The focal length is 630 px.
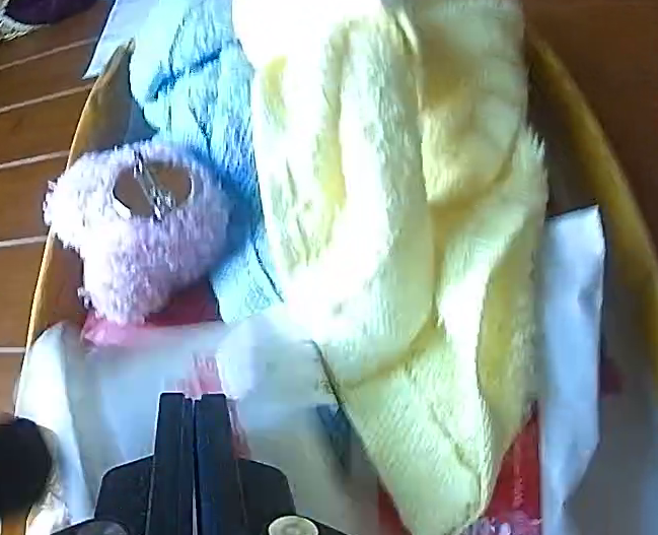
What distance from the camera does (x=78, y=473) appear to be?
0.374ft

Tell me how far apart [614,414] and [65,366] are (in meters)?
0.149

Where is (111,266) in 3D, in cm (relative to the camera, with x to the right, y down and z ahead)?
(-5.8, 0.0, 16.0)

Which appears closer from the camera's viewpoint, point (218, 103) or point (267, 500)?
point (267, 500)

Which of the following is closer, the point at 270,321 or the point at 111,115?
the point at 270,321

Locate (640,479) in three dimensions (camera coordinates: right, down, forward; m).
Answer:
(0.091, 0.059, 0.154)

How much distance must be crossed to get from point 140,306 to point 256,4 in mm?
92

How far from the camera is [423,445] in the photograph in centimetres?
12.5

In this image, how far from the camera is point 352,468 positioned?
5.28 inches

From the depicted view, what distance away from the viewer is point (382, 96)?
13.1 centimetres

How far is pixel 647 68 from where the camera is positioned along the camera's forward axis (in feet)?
0.858

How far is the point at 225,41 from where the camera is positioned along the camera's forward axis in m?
0.183

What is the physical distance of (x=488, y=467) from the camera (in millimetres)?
113

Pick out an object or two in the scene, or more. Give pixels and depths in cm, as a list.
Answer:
- red-printed packet [509,514]: 11.9 cm

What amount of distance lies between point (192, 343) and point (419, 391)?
52 millimetres

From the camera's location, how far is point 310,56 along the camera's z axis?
135 millimetres

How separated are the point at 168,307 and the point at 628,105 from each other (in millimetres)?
215
